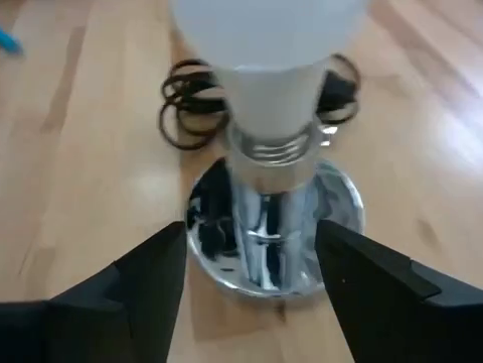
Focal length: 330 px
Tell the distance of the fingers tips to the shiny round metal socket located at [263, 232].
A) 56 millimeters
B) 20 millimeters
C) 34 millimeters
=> A
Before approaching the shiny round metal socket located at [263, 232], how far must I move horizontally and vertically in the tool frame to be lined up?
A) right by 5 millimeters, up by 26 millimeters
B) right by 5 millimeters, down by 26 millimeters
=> B
